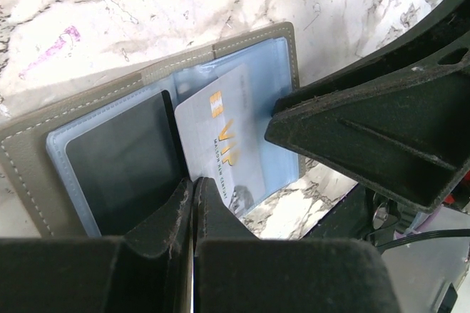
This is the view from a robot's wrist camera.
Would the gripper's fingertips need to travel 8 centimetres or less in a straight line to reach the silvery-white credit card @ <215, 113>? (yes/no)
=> Yes.
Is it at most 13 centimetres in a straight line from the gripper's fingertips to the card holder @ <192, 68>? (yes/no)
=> Yes.
